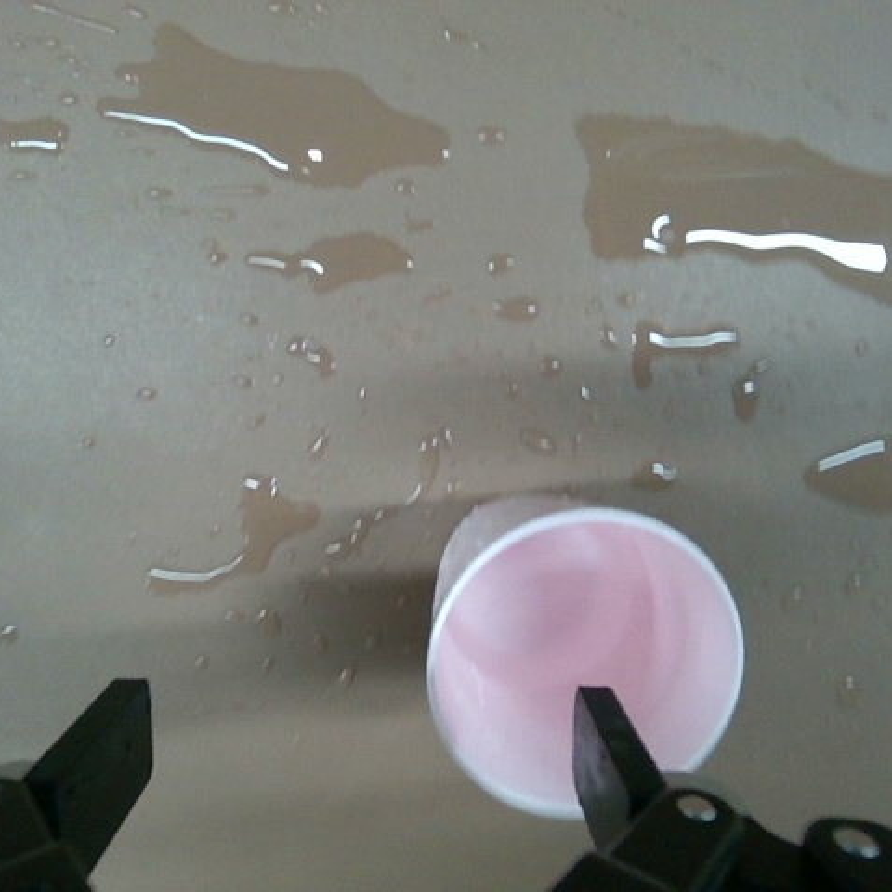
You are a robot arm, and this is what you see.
[INFO] TCP delta to the pink cup (centimeters; use signs: + is right and down and forward): [6, -1, 9]
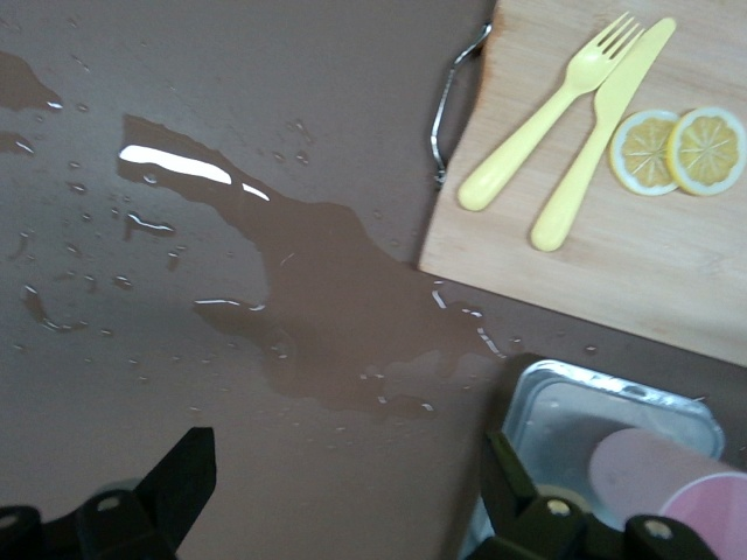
[INFO] TCP delta to the wooden cutting board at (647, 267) (centimeters; use signs: + is right and down and forward): [20, -6, 16]
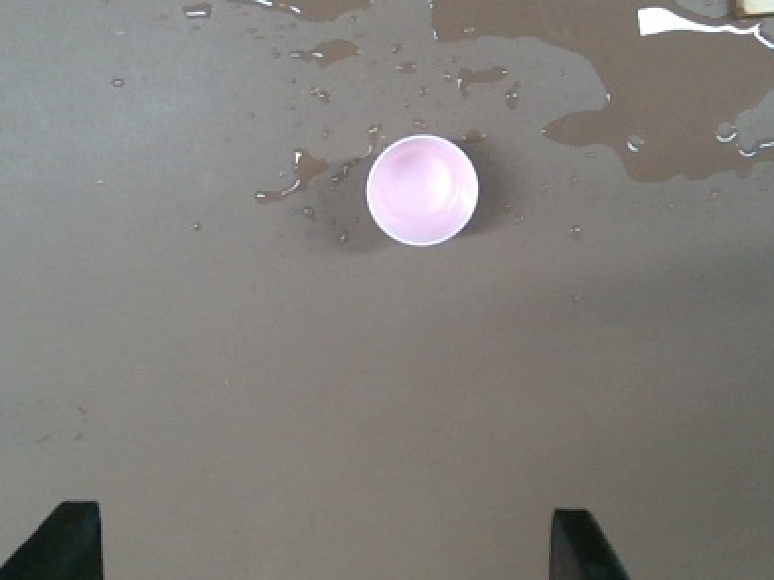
[INFO] TCP delta to the pink cup (centimeters; count right and down and forward as positive): [5, -8, 42]
